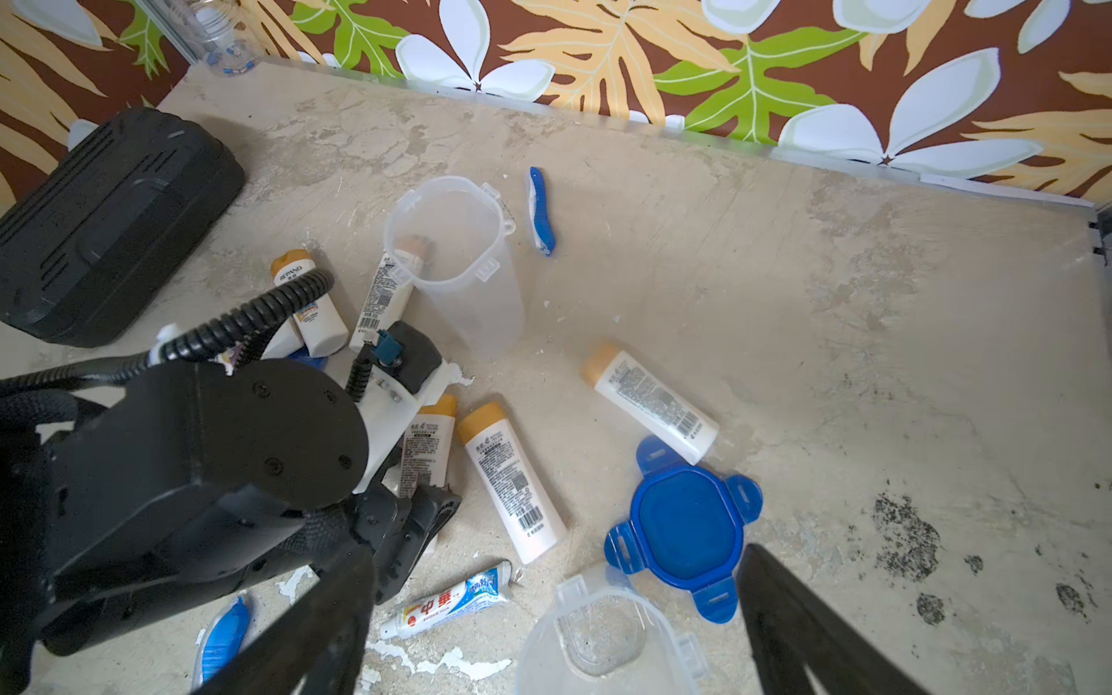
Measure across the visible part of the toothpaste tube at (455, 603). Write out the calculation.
Actual span ~ 10.2 cm
Edge pixels: (382, 638), (511, 578)
Apparent span = sqrt((511 - 382)**2 + (638 - 578)**2) = 142 px
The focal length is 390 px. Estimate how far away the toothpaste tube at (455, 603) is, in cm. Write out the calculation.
Depth = focal length * actual span / apparent span = 390 * 10.2 / 142 = 28.0 cm
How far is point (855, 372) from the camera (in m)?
0.346
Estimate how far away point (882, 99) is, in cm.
39.0
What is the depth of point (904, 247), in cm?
38.5
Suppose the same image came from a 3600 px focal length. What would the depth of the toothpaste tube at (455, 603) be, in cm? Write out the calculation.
Depth = focal length * actual span / apparent span = 3600 * 10.2 / 142 = 258.6 cm
